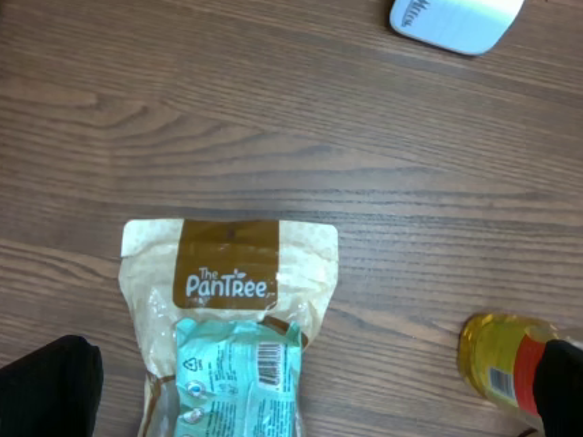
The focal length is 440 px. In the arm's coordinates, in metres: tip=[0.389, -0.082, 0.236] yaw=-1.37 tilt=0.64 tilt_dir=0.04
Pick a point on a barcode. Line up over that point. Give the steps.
Barcode: pixel (270, 353)
Where the gripper would land: (271, 309)
Gap right in the image ≈ -0.001 m
Gap up in the image ≈ -0.025 m
Image right, in the arm's axes = (cos(yaw), sin(yaw)) = (cos(-1.37), sin(-1.37)) = (0.199, -0.980)
Image up, in the arm's axes = (-sin(yaw), cos(yaw)) = (0.980, 0.199)
Move = gap right * image right + gap up * image up = -0.001 * (0.199, -0.980) + (-0.025) * (0.980, 0.199) = (-0.025, -0.004) m
New position = tip + move = (0.389, -0.082) + (-0.025, -0.004) = (0.364, -0.086) m
Distance to move = sqrt((-0.025)^2 + (-0.004)^2) = 0.025 m
Lined up already (within 0.02 m)? 0.025 >= 0.02, so no
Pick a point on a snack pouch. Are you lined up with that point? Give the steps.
Snack pouch: pixel (228, 282)
Where the gripper would land: (271, 309)
Gap right in the image ≈ -0.029 m
Gap up in the image ≈ 0.017 m
Image right, in the arm's axes = (cos(yaw), sin(yaw)) = (cos(-1.37), sin(-1.37)) = (0.199, -0.980)
Image up, in the arm's axes = (-sin(yaw), cos(yaw)) = (0.980, 0.199)
Move = gap right * image right + gap up * image up = -0.029 * (0.199, -0.980) + 0.017 * (0.980, 0.199) = (0.011, 0.032) m
New position = tip + move = (0.389, -0.082) + (0.011, 0.032) = (0.400, -0.050) m
Distance to move = sqrt(0.011^2 + 0.032^2) = 0.034 m
Lined up (within 0.02 m)? 0.034 >= 0.02, so no
